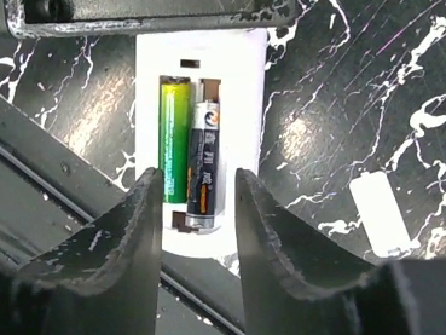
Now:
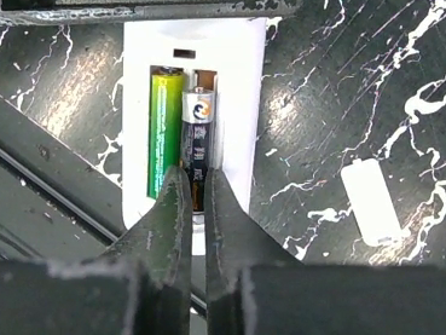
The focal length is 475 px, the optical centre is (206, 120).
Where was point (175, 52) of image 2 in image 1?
[182, 62]
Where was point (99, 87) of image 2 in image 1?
[118, 105]
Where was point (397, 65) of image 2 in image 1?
[401, 81]
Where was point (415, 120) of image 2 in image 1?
[420, 133]
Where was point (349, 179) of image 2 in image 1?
[358, 191]
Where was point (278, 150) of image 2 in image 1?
[288, 164]
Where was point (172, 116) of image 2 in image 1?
[179, 122]
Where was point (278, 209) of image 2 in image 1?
hidden
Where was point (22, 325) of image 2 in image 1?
on the gripper
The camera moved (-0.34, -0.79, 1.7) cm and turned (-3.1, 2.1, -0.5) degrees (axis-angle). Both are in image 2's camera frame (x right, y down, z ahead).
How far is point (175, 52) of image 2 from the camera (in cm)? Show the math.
Same point in image 1: (182, 62)
Lens distortion: small
Without the rotation = (182, 62) rotated by (3.1, -2.1, 0.5) degrees = (165, 35)
Disparity in y = 35 - 52 = -17 px
Pixels from centre = 35 - 120 = -85 px
Depth = (focal length * move down - pixels from centre * move ahead) / disparity = (475 * (-0.79) - (-85) * 1.7) / (-17) = (-375.25 - (-144.5)) / (-17) = -230.75 / (-17) = 13.6 cm
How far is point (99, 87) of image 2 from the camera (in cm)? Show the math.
Same point in image 1: (118, 105)
Lens distortion: small
Without the rotation = (118, 105) rotated by (3.1, -2.1, 0.5) degrees = (100, 78)
Disparity in y = 78 - 87 = -9 px, too small to triangulate
Depth by eye: about 35.3 cm
